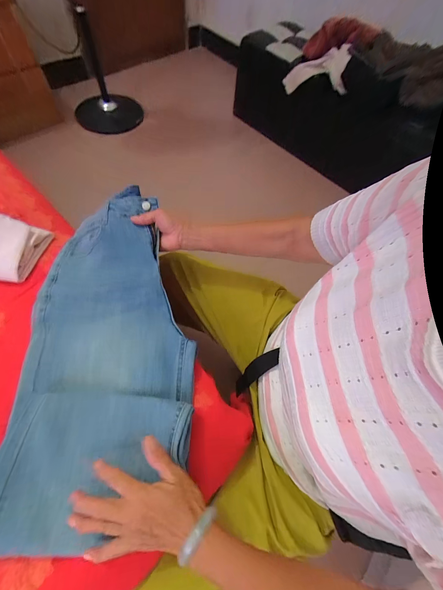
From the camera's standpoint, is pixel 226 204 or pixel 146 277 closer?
pixel 146 277

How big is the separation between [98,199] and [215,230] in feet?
5.271

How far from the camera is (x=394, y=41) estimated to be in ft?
3.267

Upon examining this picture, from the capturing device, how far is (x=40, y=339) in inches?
16.43

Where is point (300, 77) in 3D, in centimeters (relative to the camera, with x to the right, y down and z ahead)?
(37.9, -105.2, 116.1)

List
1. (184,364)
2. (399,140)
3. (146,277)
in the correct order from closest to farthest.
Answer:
(184,364) → (146,277) → (399,140)

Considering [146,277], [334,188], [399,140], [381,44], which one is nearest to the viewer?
[146,277]

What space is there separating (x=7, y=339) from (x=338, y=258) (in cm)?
59.0

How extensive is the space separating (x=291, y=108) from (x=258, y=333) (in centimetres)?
132.9

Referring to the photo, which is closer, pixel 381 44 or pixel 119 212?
pixel 119 212

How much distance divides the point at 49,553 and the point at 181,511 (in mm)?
180

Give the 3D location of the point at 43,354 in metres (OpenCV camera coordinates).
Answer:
(-0.303, 0.101, 0.408)

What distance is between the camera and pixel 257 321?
20.88 inches

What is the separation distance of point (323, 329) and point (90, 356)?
1.249 feet

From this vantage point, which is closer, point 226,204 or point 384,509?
point 384,509

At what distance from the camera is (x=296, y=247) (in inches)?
16.76

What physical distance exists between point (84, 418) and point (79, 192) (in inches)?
67.42

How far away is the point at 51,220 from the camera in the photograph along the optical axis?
22.13 inches

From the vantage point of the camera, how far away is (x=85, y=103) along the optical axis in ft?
4.775

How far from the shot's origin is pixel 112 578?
0.319m

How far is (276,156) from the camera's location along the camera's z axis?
1561 millimetres

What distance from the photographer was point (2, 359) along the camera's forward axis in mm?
428

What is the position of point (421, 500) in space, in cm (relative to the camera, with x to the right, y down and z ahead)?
(14.0, 14.4, 16.8)
